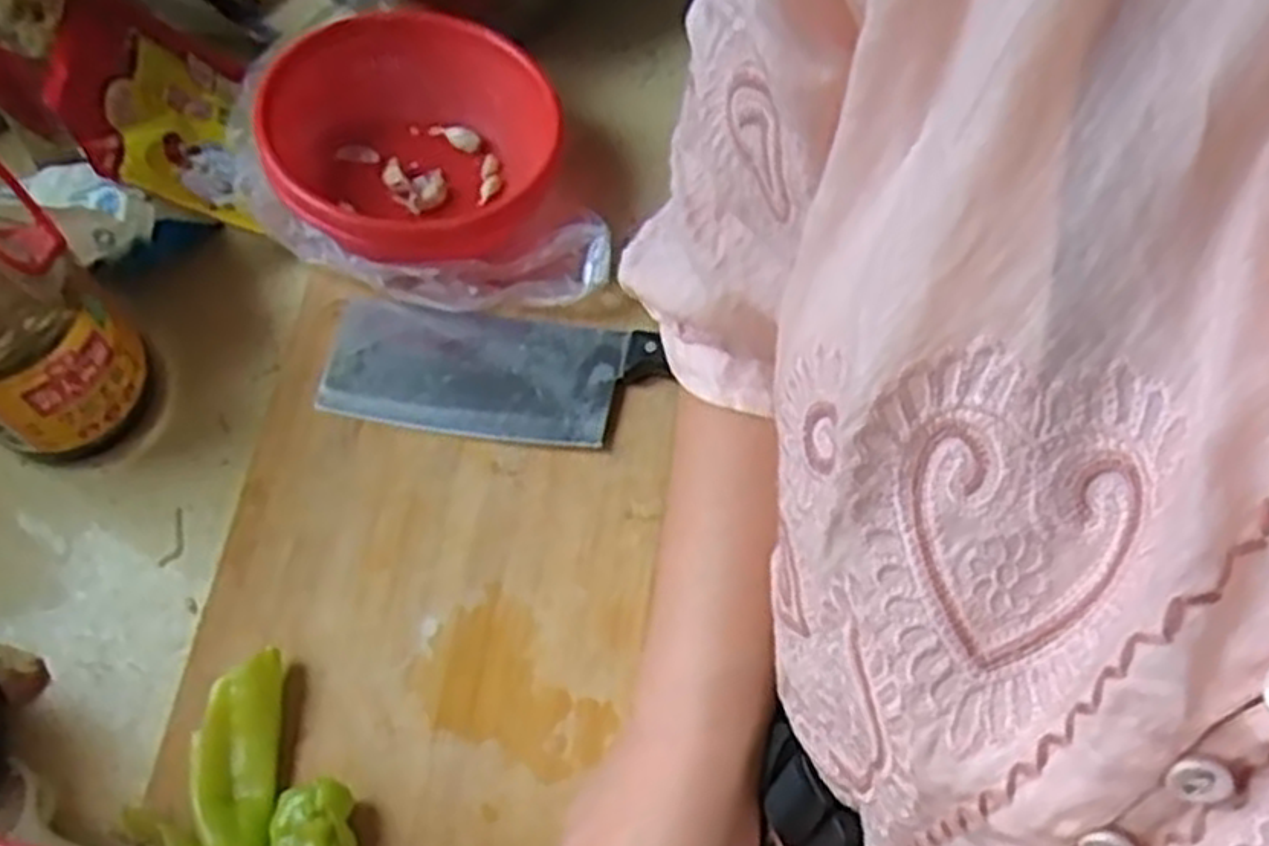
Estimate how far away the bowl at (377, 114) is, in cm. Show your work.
Endpoints: (251, 135), (563, 135)
True size ~ 18.5 cm
Apparent size = 563 - 251 = 312 px
Focal length ~ 1060 px
Depth = focal length * true size / apparent size = 1060 * 18.5 / 312 = 62.9 cm
